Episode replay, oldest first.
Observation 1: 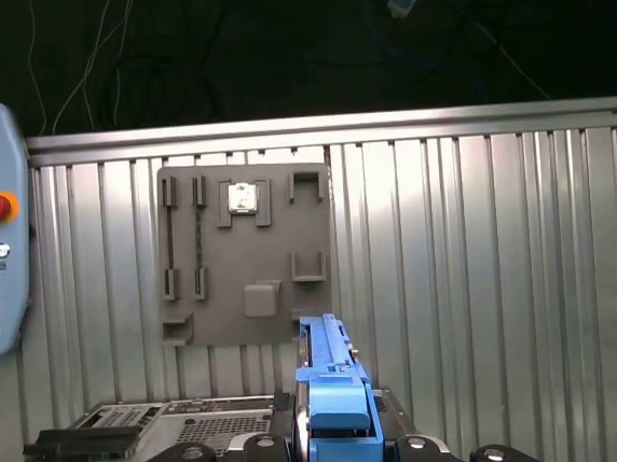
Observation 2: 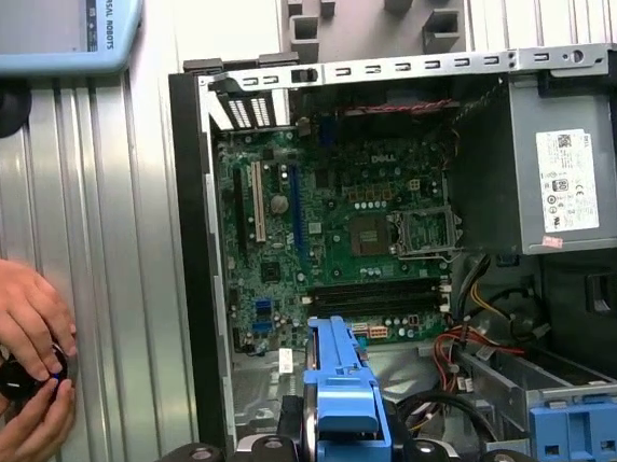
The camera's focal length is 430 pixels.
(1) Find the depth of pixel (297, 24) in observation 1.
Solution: Looks like 137.3 cm.
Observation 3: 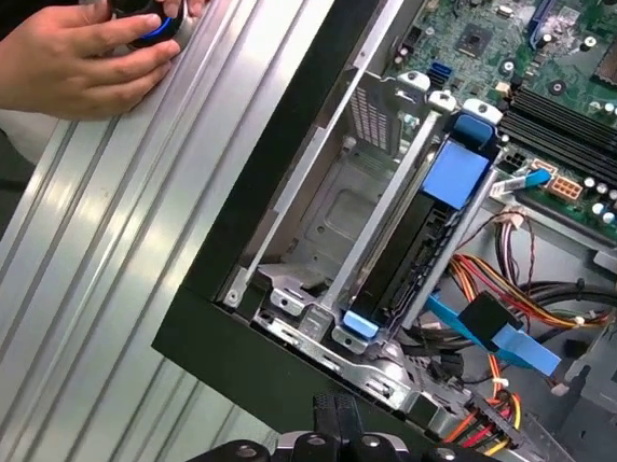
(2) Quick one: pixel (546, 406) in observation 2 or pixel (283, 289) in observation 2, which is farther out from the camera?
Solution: Probably pixel (283, 289) in observation 2.
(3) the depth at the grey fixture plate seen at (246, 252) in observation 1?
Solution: That's 51.1 cm.
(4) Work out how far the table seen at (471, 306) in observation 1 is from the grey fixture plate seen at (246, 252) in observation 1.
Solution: 28.4 cm or so.
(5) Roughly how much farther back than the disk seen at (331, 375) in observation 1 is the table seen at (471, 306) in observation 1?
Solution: Approximately 38.6 cm.
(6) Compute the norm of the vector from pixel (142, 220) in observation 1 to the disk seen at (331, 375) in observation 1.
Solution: Estimated: 44.0 cm.
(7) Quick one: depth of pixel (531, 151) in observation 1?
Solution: 53.3 cm.
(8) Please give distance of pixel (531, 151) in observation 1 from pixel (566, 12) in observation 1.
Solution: roughly 118.7 cm
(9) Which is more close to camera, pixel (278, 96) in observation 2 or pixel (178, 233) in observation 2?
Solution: Pixel (278, 96) in observation 2.
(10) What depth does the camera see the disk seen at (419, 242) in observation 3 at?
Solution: 20.5 cm, roughly.
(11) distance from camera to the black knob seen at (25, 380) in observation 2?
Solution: That's 42.3 cm.
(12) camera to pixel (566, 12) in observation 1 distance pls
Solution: Pixel (566, 12) in observation 1 sits about 139.5 cm away.
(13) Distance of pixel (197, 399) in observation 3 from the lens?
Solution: I'd say 38.4 cm.
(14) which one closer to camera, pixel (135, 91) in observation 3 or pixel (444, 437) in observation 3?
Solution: It looks like pixel (444, 437) in observation 3 is nearer.
